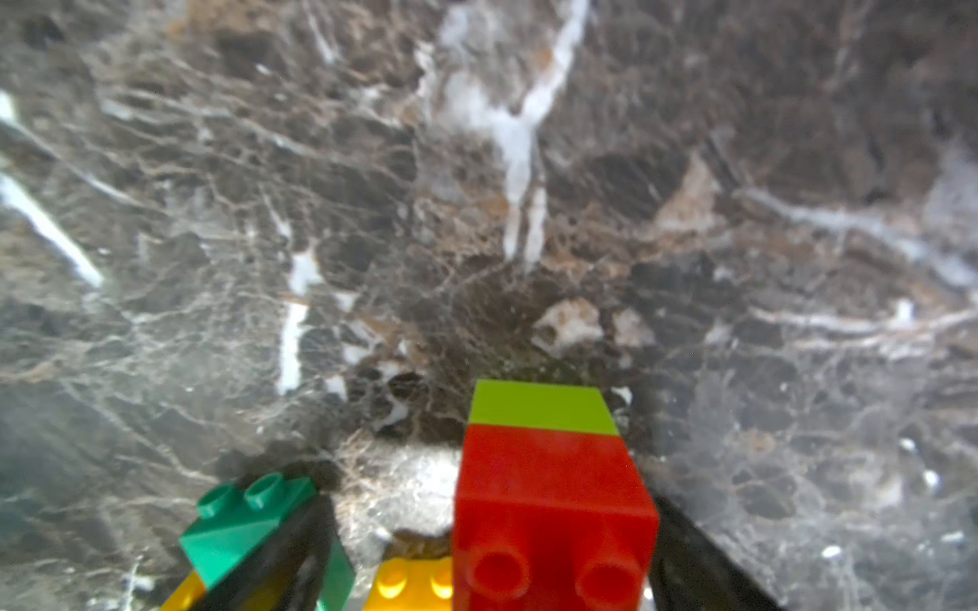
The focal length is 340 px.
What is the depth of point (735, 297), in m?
0.080
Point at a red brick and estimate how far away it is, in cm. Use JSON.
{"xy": [549, 503], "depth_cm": 5.5}
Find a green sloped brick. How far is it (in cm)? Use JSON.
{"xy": [238, 521], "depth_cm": 9.1}
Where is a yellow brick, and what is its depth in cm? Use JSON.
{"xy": [412, 584], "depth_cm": 10.2}
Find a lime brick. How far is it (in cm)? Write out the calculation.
Location: (539, 407)
Edges: (473, 401), (610, 412)
Size in the image = sqrt((610 - 473)**2 + (412 - 401)**2) = 137 px
True size ~ 3.1 cm
Depth = focal length * true size / size in the image = 340 * 3.1 / 137 = 7.7 cm
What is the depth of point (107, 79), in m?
0.078
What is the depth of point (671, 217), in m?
0.076
